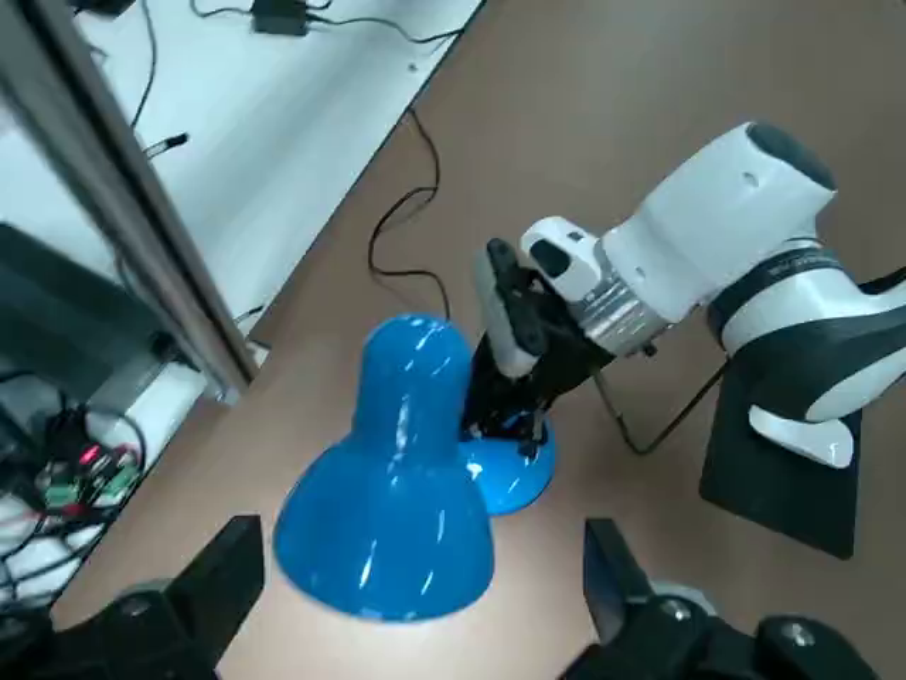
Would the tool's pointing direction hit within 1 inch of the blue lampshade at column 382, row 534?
No
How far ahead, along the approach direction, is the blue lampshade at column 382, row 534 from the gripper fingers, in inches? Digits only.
2.5
